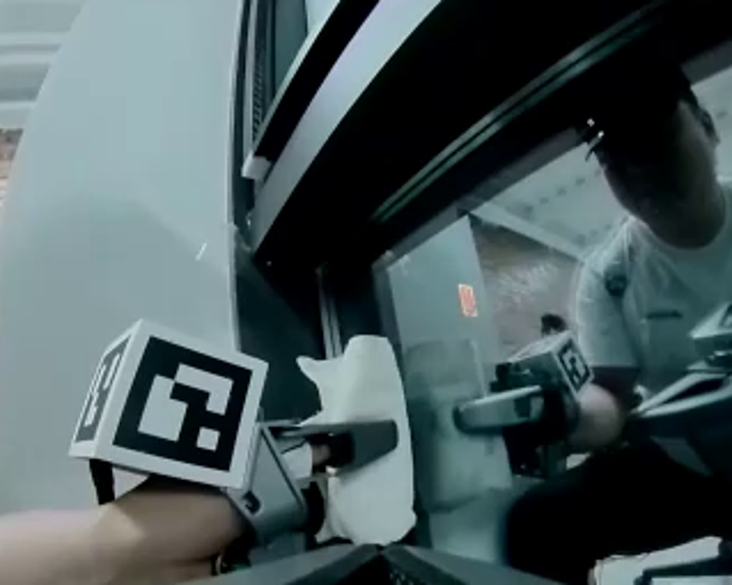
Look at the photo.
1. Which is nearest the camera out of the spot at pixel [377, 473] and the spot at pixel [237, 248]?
The spot at pixel [377, 473], by the look of it.
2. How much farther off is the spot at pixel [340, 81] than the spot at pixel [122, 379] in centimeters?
Approximately 11.5 cm.
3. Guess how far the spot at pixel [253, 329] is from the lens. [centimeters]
It's 38.1 cm away.
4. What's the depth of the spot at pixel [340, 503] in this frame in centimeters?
Its depth is about 20.5 cm.
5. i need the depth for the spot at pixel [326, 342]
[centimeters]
About 41.3 cm from the camera.
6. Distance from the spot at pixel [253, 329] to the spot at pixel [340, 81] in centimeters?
Close to 25.9 cm.
